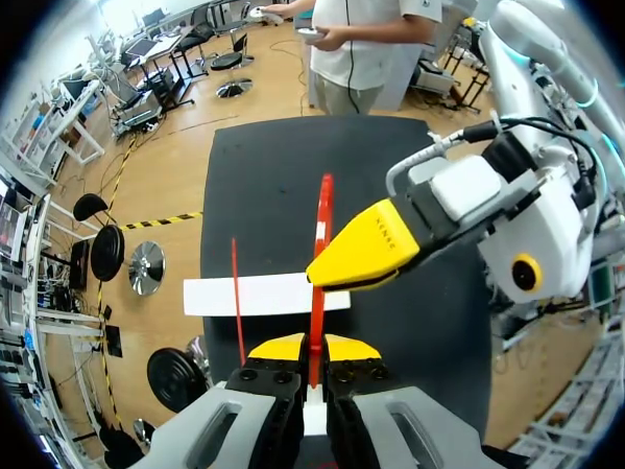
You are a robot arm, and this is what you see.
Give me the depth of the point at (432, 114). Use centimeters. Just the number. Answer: 173.9
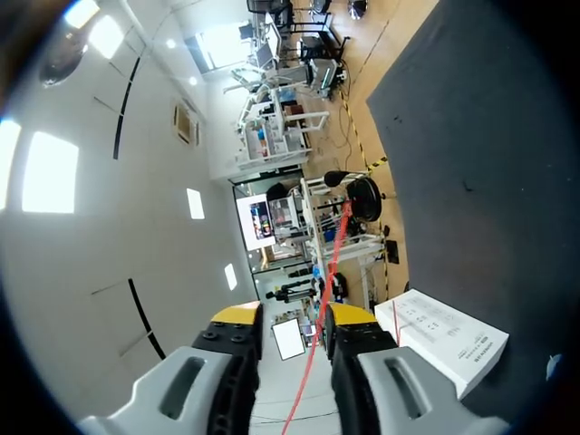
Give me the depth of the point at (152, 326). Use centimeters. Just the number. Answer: 146.8
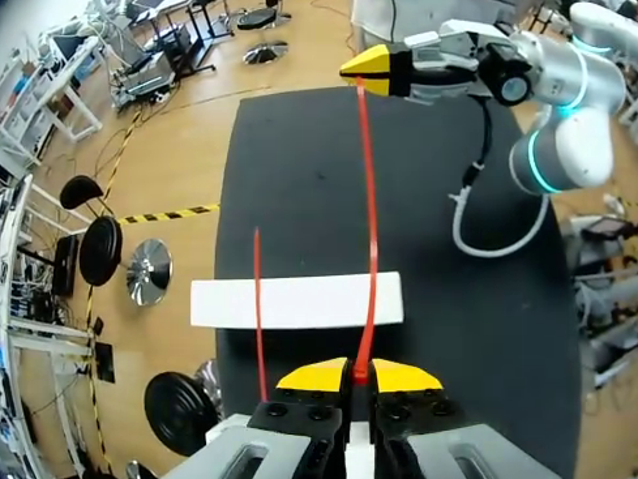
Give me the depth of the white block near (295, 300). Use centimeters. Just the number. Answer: 33.1
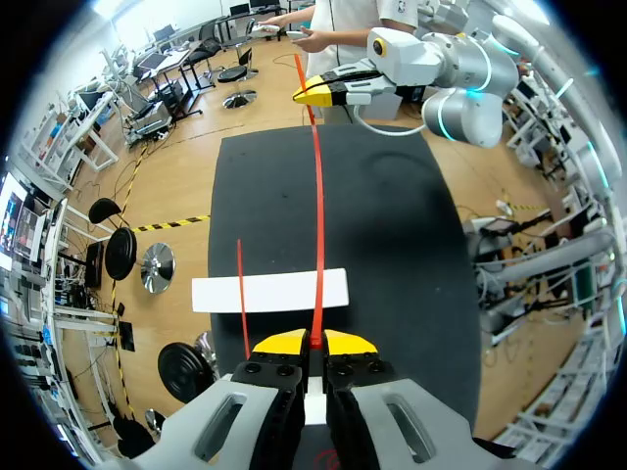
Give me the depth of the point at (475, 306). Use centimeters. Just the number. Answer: 43.4
